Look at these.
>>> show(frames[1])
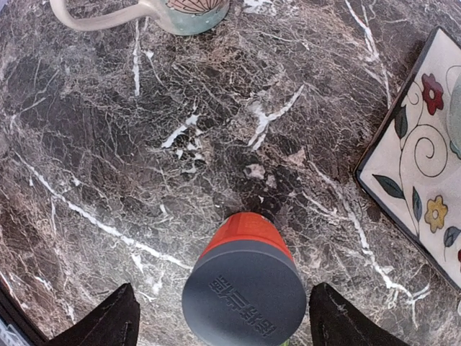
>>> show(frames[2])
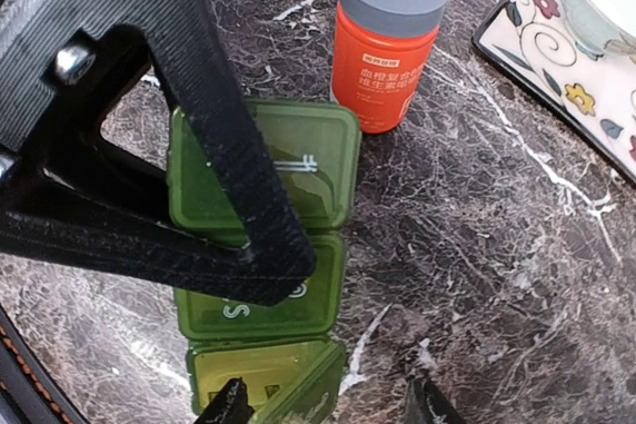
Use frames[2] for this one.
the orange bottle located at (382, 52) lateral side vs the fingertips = right
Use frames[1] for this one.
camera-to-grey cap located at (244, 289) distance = 9 cm
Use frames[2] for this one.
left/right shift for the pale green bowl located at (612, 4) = right 27 cm
